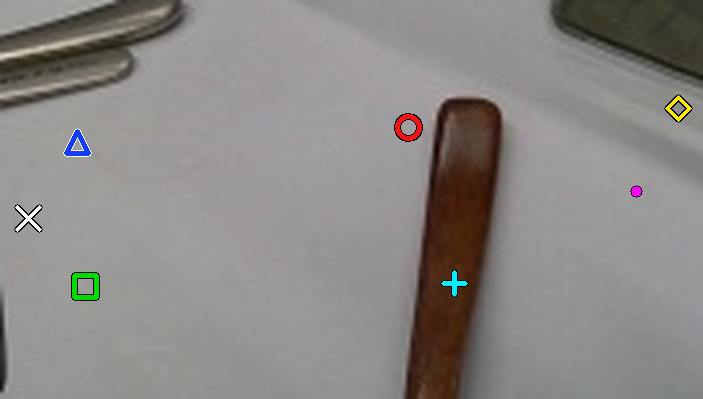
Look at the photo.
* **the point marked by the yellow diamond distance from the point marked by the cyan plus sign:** 8 cm
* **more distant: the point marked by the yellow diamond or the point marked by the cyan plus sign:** The point marked by the yellow diamond
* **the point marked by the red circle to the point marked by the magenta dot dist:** 6 cm
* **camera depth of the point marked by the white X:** 20 cm
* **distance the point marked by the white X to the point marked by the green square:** 3 cm
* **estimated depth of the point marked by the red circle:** 21 cm
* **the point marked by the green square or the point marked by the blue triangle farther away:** The point marked by the blue triangle
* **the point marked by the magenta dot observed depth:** 19 cm
